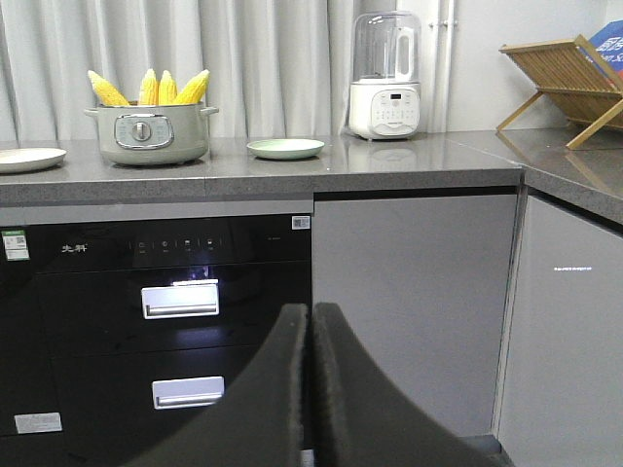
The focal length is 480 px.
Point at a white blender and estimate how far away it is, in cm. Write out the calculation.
Position in the image: (386, 79)
Edges: (352, 75), (418, 75)
Size in the image = 418 - 352 = 66 px
True size ~ 21.0 cm
Depth = focal length * true size / size in the image = 480 * 21.0 / 66 = 152.7 cm
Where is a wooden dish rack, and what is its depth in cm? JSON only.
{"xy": [565, 82], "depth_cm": 136.1}
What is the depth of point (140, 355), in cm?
108.9
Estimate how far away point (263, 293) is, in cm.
107.5
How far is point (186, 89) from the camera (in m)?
1.10
